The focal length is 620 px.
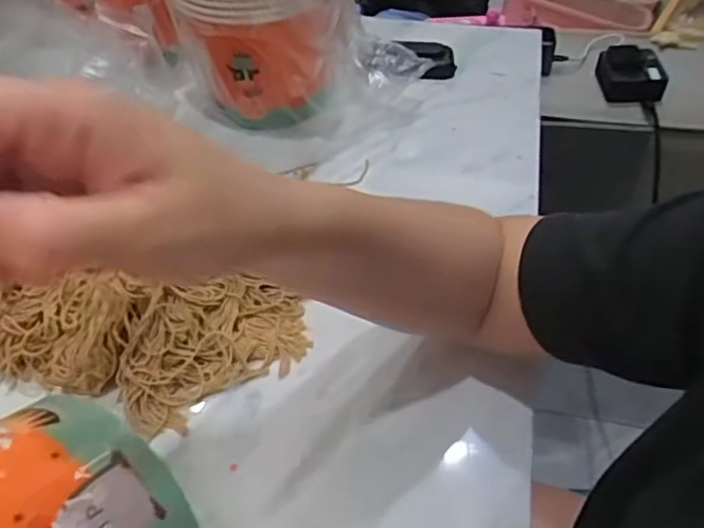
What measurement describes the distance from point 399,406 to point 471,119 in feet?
1.18

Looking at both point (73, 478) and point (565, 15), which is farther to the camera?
point (565, 15)

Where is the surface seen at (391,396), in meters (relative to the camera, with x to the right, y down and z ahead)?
(0.029, 0.097, 0.457)

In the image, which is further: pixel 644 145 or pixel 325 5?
pixel 644 145

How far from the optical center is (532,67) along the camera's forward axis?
0.73 m

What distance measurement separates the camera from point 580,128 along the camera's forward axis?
30.65 inches

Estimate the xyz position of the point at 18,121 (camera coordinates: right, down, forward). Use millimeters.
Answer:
(-97, -42, 182)

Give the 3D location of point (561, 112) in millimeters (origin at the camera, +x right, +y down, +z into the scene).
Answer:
(274, -199, 816)

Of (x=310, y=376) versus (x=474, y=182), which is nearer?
(x=310, y=376)

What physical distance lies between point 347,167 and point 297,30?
0.459ft

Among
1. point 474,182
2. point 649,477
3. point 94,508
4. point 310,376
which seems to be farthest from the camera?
point 474,182

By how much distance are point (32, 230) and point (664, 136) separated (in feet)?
2.63

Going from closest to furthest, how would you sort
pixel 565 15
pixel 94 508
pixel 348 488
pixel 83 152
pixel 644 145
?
pixel 83 152 → pixel 94 508 → pixel 348 488 → pixel 644 145 → pixel 565 15

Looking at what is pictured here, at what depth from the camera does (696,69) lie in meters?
0.85

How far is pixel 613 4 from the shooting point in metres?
1.17

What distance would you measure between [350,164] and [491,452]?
32.7 centimetres

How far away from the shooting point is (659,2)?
3.852 ft

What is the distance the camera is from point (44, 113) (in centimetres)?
18.3

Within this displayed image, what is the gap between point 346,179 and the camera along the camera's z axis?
625 mm

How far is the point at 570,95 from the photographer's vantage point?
0.83 meters

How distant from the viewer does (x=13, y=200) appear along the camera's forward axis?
0.17m

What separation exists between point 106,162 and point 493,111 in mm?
562

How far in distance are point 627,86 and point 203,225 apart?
0.74 meters
